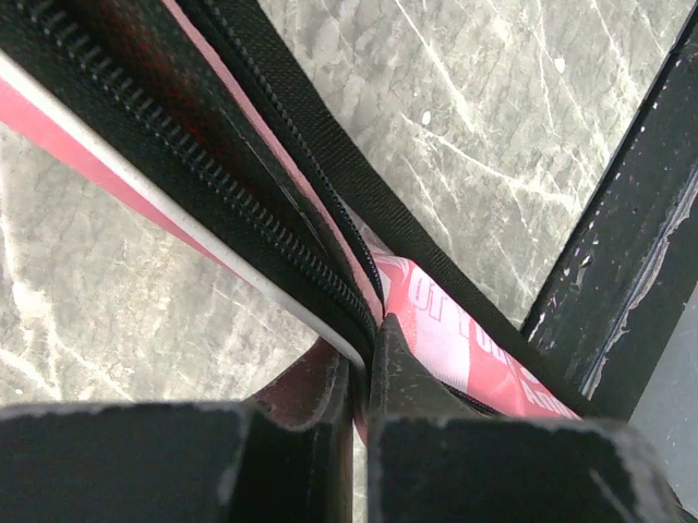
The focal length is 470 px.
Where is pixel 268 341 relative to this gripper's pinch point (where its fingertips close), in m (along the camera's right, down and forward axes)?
(-0.053, 0.028, 0.127)

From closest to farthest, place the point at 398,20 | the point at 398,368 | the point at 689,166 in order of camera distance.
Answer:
the point at 398,368 → the point at 398,20 → the point at 689,166

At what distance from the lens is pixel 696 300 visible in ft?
1.154

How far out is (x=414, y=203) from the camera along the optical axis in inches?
11.41

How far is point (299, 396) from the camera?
0.083 meters

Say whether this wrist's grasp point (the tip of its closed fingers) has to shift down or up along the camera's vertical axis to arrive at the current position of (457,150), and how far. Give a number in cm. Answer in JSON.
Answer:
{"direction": "up", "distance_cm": 8.8}

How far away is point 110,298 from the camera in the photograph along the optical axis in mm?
254

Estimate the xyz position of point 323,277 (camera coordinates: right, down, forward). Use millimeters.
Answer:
(-5, 4, 108)

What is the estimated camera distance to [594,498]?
0.029 m

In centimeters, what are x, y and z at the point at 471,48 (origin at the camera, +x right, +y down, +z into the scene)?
(7.7, -13.4, 28.9)

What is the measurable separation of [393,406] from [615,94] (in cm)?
33.6

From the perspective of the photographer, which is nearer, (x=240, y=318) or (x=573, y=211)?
(x=240, y=318)

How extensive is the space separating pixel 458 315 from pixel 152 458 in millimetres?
171

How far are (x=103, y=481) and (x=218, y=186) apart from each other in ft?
0.221

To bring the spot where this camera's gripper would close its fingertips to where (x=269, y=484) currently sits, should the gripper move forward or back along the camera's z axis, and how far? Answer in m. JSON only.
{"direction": "back", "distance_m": 0.105}

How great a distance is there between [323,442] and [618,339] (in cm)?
34.9

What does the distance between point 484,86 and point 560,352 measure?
0.192 m

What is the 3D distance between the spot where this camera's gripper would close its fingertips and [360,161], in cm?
13.9

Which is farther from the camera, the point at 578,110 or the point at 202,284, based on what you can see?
the point at 578,110

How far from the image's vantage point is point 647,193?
1.092 feet

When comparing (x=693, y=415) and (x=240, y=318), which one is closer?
(x=240, y=318)

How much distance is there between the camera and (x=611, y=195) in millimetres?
325

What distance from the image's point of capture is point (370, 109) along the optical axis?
278 millimetres

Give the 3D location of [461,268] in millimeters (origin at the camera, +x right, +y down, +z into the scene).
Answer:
(74, 5, 302)

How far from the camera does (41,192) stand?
24.2cm

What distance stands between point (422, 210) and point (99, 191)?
0.580 ft

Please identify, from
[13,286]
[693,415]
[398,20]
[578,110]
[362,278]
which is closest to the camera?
[362,278]
